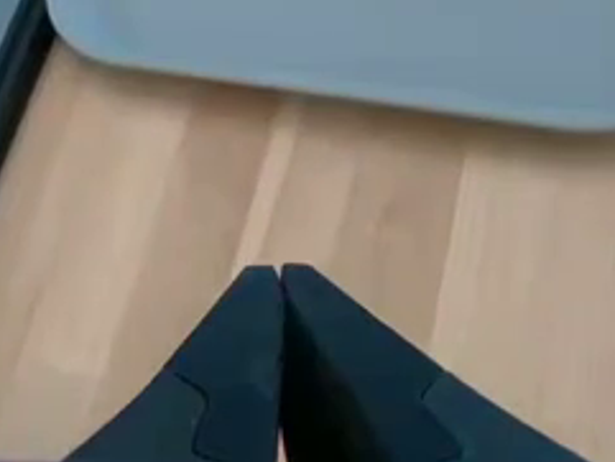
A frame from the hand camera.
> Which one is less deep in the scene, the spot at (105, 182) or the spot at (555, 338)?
the spot at (555, 338)
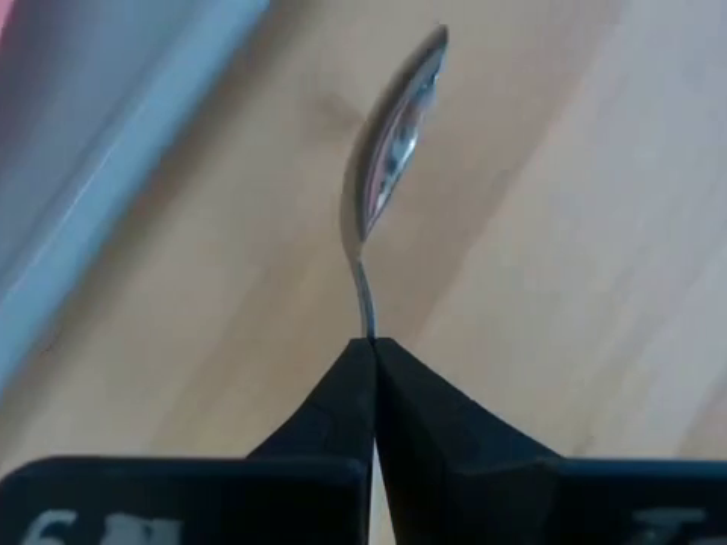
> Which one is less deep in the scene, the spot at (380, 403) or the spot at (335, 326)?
the spot at (380, 403)
